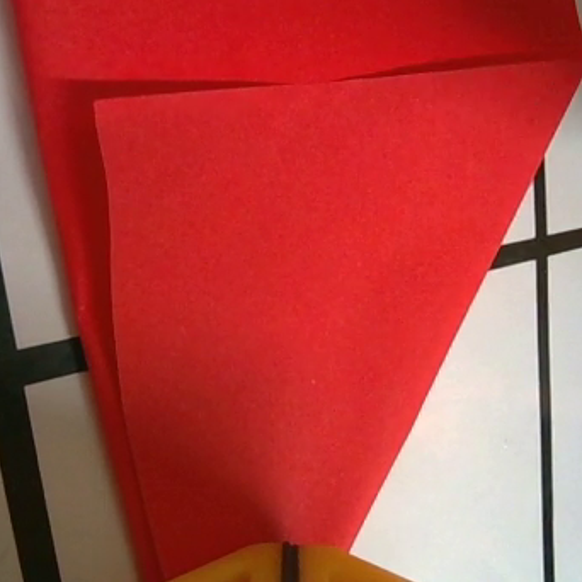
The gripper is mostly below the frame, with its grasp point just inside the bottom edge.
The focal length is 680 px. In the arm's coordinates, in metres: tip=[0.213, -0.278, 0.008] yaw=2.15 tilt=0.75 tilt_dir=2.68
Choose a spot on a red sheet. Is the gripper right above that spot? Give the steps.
Red sheet: pixel (140, 7)
Going straight down, the gripper lands at: (274, 570)
Offset right in the image ≈ -0.020 m
Offset up in the image ≈ 0.072 m
Image right, in the arm's axes = (cos(yaw), sin(yaw)) = (cos(2.15), sin(2.15)) = (-0.547, 0.837)
Image up, in the arm's axes = (-sin(yaw), cos(yaw)) = (-0.837, -0.547)
Move = offset right × image right + offset up × image up = -0.020 × (-0.547, 0.837) + 0.072 × (-0.837, -0.547) = (-0.049, -0.056) m
Goal = tip + move = (0.213, -0.278) + (-0.049, -0.056) = (0.164, -0.334) m
Length of the move = √((-0.049)² + (-0.056)²) = 0.074 m
Lined up (within 0.02 m)? 0.074 ≥ 0.02, so no
